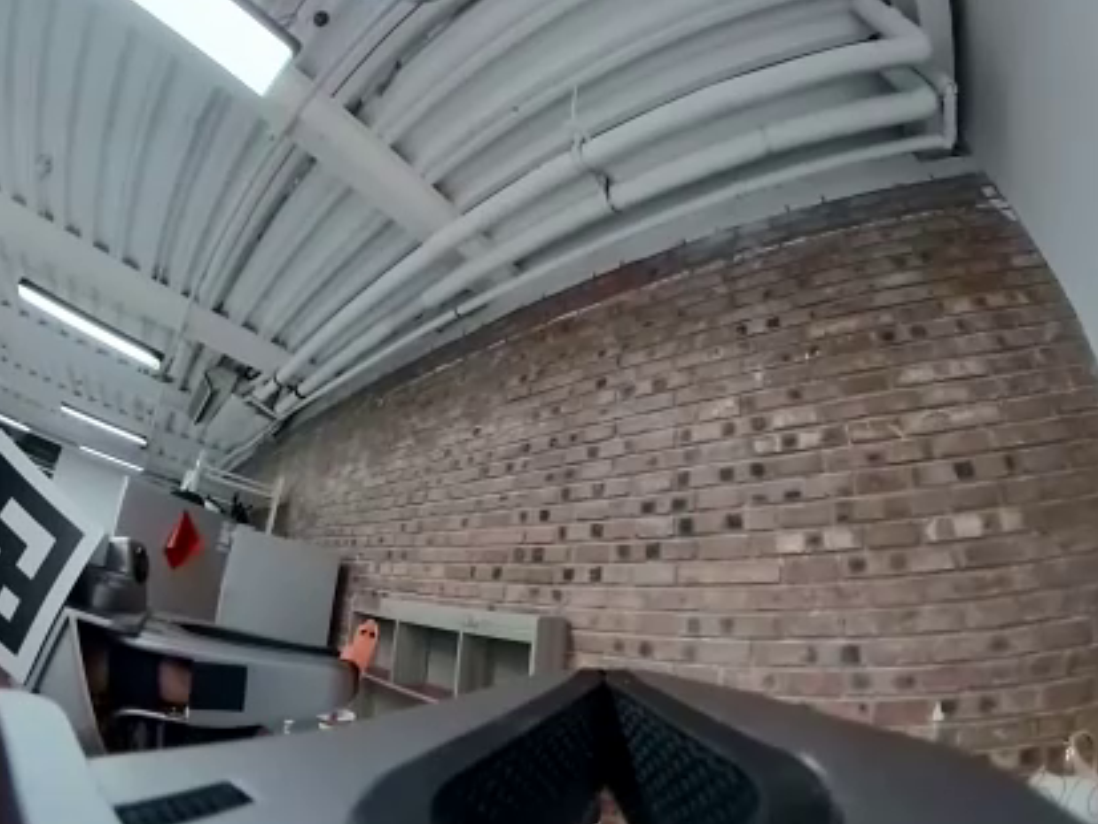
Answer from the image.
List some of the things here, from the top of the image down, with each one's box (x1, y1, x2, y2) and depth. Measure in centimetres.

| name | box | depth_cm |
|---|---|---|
| grey partition panel | [215, 526, 340, 646] | 134.2 |
| grey cubby shelf | [354, 598, 569, 712] | 119.6 |
| grey desk | [29, 611, 359, 758] | 12.8 |
| orange object | [340, 619, 380, 675] | 17.2 |

